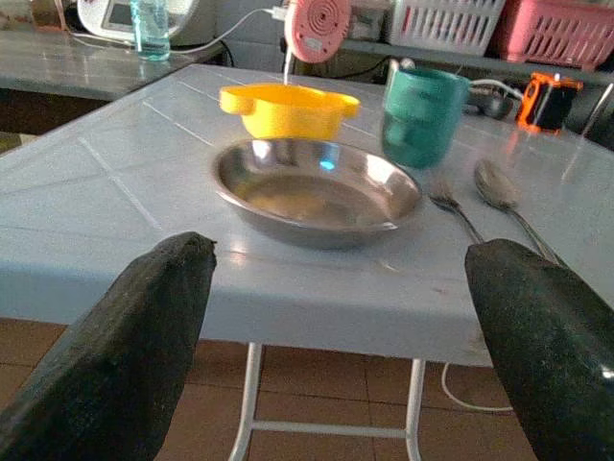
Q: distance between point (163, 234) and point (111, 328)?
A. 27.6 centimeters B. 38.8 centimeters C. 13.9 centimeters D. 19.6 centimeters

D

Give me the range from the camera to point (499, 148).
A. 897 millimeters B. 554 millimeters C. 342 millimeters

B

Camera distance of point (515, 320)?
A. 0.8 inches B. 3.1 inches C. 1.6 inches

B

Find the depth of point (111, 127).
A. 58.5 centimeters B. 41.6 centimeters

B

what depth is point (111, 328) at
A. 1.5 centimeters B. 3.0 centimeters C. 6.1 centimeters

C

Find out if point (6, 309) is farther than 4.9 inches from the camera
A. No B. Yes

B

